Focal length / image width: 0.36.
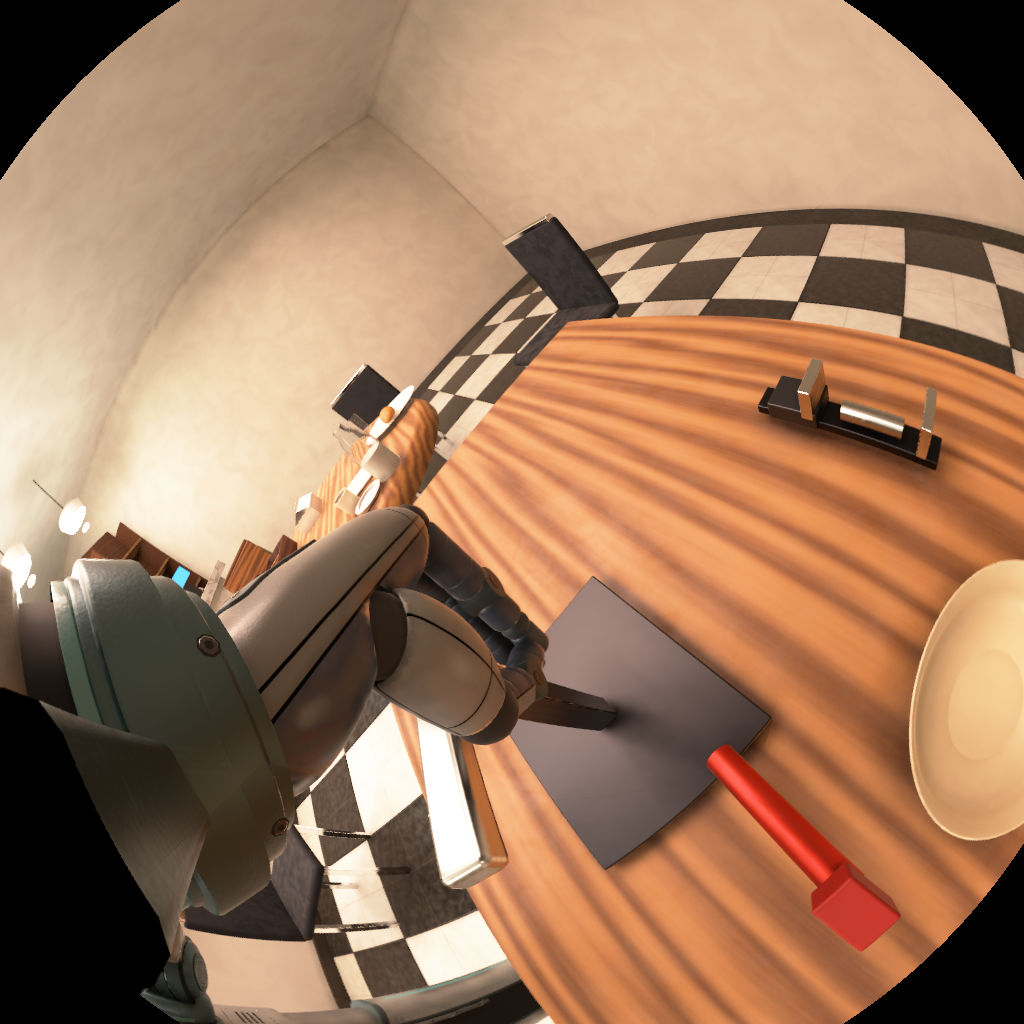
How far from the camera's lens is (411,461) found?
1.111 meters

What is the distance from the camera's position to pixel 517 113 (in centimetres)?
228.2

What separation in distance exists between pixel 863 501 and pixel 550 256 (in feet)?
5.554

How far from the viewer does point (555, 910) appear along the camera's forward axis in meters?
0.199

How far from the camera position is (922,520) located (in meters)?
0.177

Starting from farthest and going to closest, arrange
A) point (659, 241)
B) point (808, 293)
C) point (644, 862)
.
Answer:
point (659, 241), point (808, 293), point (644, 862)

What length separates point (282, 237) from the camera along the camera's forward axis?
338.0 centimetres

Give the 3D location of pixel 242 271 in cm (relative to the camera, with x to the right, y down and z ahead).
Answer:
(-370.5, -330.7, 331.3)

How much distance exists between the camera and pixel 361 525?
98 millimetres

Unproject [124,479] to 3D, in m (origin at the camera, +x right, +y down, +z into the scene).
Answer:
(-5.895, -0.494, 3.333)

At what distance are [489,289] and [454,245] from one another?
3.043 feet

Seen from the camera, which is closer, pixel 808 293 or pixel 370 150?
pixel 808 293

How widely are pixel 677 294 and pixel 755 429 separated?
2.343 metres

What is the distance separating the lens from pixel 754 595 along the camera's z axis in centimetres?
27.6

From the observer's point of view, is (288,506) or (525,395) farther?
(288,506)

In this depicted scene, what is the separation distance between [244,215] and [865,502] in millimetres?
6392

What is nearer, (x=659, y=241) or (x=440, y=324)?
(x=659, y=241)

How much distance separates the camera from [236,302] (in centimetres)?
346.0

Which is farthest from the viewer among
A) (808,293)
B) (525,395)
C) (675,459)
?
(808,293)

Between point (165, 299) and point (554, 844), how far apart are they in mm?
6245

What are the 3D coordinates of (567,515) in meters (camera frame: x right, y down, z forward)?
(0.075, 0.005, 0.496)

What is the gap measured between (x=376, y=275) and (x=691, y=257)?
417.9cm

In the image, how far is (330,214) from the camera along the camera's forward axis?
3.545m
